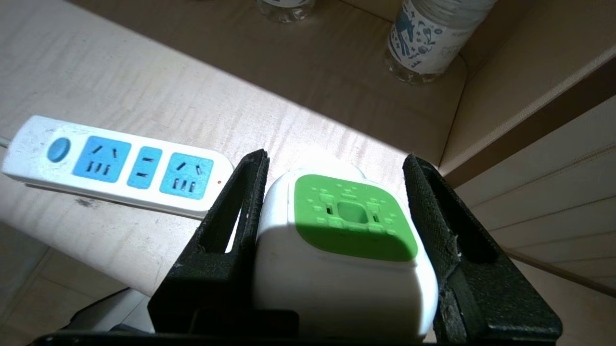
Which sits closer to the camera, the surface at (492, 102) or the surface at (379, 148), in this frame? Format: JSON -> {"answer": "surface at (492, 102)"}
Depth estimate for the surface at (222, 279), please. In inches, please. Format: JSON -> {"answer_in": 2.6}
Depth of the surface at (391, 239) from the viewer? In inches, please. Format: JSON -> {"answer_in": 3.1}
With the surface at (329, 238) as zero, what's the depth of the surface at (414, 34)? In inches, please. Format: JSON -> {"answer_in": 7.6}
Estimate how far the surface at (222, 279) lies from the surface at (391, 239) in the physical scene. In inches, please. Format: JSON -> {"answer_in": 1.7}
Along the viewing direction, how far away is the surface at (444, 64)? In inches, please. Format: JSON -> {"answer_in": 11.4}
